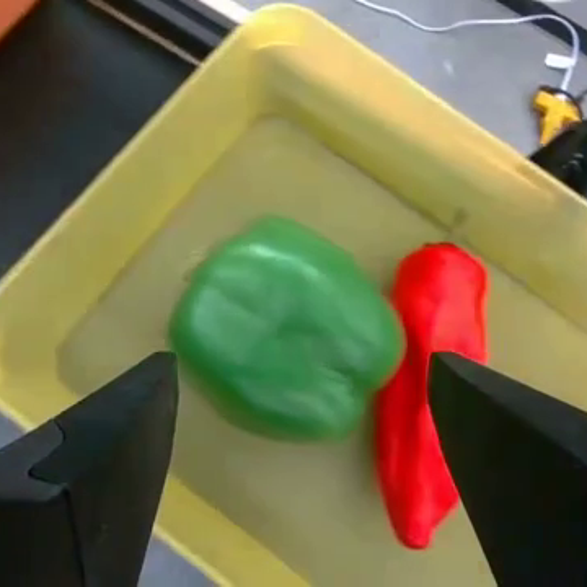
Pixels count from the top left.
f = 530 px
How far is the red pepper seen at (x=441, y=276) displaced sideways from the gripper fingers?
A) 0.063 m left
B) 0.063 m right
B
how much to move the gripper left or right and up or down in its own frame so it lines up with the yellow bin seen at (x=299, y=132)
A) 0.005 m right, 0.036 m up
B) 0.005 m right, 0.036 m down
A
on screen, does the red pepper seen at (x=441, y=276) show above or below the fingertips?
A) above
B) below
A
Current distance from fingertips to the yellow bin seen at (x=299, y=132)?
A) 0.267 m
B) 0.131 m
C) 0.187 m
C
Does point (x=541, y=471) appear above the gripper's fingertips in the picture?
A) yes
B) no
B
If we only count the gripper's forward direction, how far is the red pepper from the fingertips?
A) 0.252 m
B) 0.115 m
B
